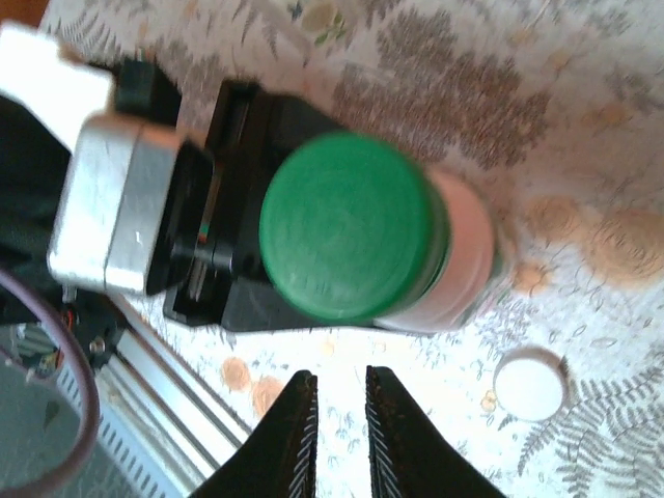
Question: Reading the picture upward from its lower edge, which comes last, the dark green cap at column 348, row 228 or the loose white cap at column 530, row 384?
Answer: the dark green cap

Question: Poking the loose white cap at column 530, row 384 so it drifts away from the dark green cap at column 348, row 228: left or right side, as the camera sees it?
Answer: left

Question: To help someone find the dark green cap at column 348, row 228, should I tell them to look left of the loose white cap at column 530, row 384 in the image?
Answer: yes

